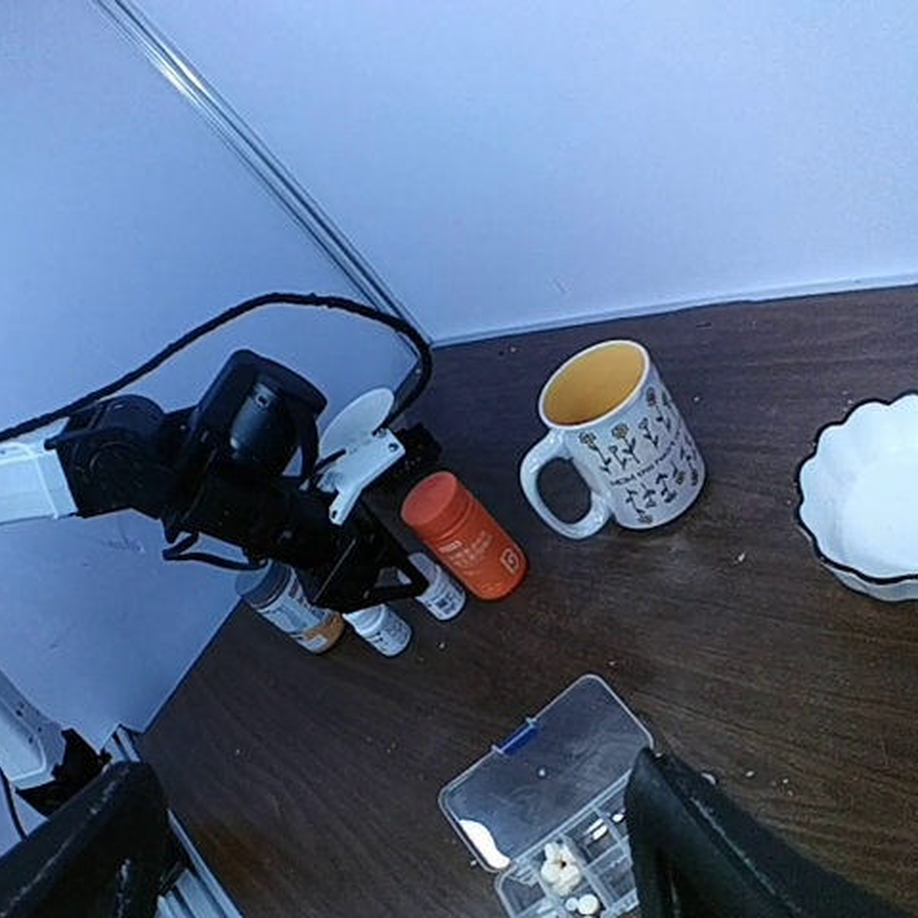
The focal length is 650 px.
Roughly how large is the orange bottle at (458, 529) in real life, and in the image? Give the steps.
True span ~ 11.6 cm
Opposite edges: (417, 485), (514, 588)
Span in pixels = sqrt((514 - 417)**2 + (588 - 485)**2) = 141 px
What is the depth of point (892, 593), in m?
0.278
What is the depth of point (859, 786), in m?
0.239
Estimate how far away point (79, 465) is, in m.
0.384
